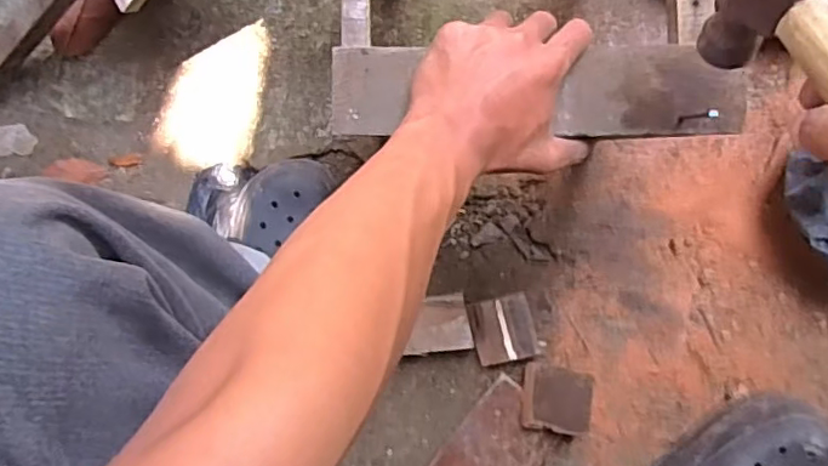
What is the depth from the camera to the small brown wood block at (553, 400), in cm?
66.0
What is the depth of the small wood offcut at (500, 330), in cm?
68.2
